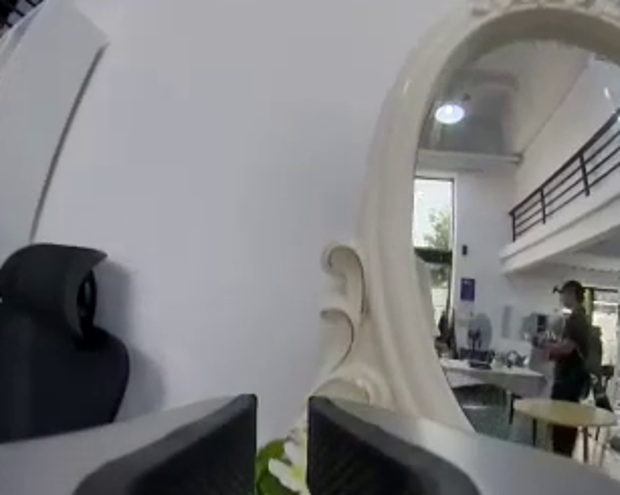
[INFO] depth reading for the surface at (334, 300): 30cm
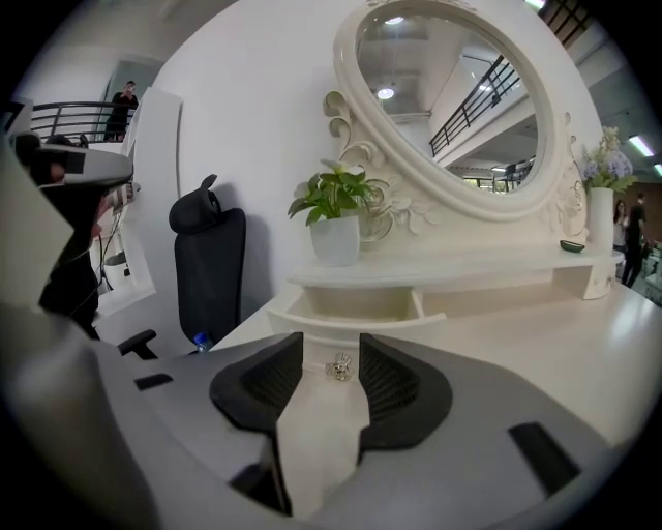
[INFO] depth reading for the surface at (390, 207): 25cm
